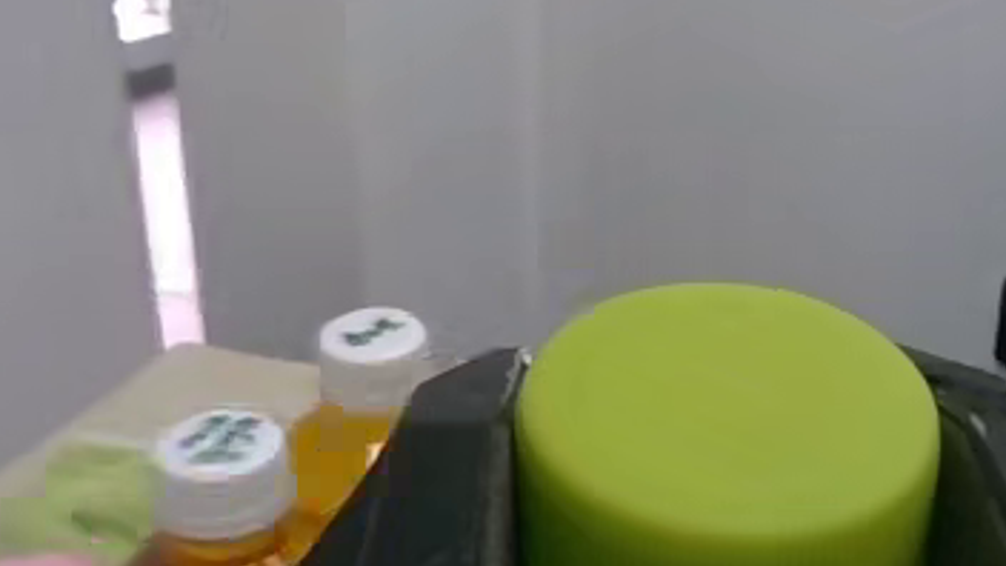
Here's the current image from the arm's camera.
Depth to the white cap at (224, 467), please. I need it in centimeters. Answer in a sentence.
The camera is separated from the white cap at (224, 467) by 24.8 cm.
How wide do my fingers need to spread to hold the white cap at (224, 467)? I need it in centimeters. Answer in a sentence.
To fit around the white cap at (224, 467), the fingers should spread 2.6 cm.
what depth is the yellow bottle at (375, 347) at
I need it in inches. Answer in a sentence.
From the viewpoint of this photo, the yellow bottle at (375, 347) is 11.6 in away.
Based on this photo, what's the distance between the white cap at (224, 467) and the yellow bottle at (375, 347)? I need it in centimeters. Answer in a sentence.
The direct distance between the white cap at (224, 467) and the yellow bottle at (375, 347) works out to 5.8 cm.
